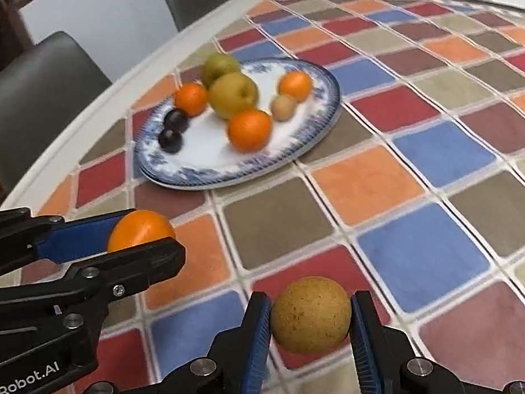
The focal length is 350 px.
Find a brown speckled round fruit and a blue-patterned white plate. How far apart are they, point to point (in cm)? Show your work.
Brown speckled round fruit: at (312, 312), depth ≈ 9.9 cm
Blue-patterned white plate: at (206, 162), depth ≈ 30.0 cm
Difference in the image plane ≈ 11.8 cm
Depth difference = 30.0 − 9.9 = 20.1 cm
Total distance = √(difference in the image plane² + depth difference²) = √(11.8² + 20.1²) = 23.3 cm
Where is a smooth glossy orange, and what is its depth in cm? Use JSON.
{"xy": [143, 225], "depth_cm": 14.3}
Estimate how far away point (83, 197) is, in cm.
30.7
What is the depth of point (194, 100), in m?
0.339
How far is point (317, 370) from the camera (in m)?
0.177
